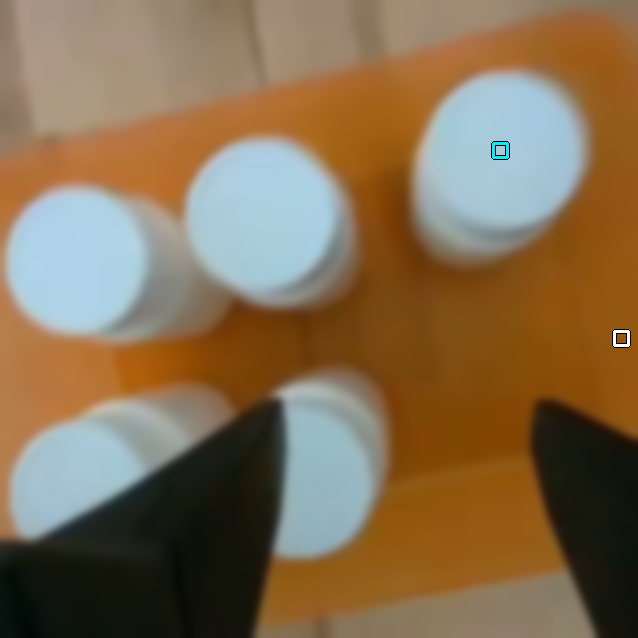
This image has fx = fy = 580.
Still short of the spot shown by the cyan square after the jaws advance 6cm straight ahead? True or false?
false
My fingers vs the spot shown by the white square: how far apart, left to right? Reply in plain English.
It comes to 8.0cm right.
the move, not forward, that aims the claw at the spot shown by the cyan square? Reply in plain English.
That's 2.1cm right and 4.8cm up.
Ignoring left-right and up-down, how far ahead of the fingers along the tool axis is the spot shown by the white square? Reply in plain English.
Approximately 8.8cm.
